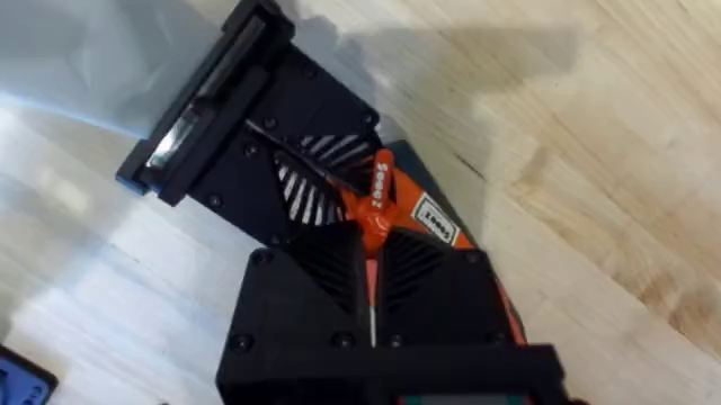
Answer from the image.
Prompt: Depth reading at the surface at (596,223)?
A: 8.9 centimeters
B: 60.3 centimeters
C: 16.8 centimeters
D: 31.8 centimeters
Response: D: 31.8 centimeters

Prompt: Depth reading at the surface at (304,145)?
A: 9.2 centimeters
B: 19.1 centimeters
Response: B: 19.1 centimeters

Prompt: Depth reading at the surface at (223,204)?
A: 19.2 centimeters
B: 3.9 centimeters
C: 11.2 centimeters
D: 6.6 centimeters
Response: A: 19.2 centimeters

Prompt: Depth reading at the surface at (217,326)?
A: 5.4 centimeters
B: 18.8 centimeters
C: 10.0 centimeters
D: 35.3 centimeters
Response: D: 35.3 centimeters

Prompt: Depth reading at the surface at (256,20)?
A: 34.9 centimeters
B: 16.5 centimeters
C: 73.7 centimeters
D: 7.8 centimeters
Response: B: 16.5 centimeters

